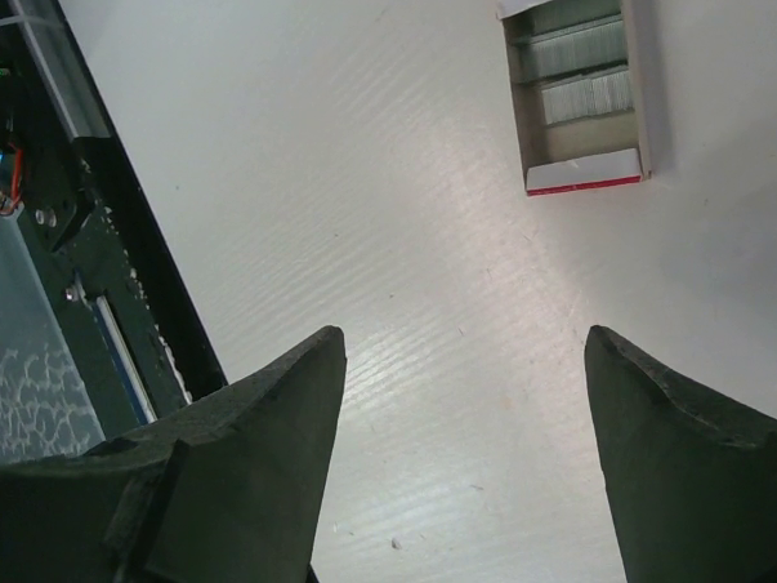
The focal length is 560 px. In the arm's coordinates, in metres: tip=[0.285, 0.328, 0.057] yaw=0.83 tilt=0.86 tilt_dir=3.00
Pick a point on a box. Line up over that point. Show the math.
Box: at (567, 9)
Going straight down, the gripper lands at: (544, 299)
Error right in the picture ≈ 0.007 m
Error up in the picture ≈ 0.090 m
Picture right, in the arm's axes = (cos(yaw), sin(yaw)) = (cos(0.83), sin(0.83)) = (0.675, 0.738)
Picture up, in the arm's axes = (-sin(yaw), cos(yaw)) = (-0.738, 0.675)
Move = error right * picture right + error up * picture up = 0.007 * (0.675, 0.738) + 0.090 * (-0.738, 0.675) = (-0.062, 0.066) m
Goal = tip + move = (0.285, 0.328) + (-0.062, 0.066) = (0.223, 0.394) m
Distance to move = sqrt((-0.062)^2 + 0.066^2) = 0.091 m
Lined up already (within 0.02 m)? 0.091 >= 0.02, so no
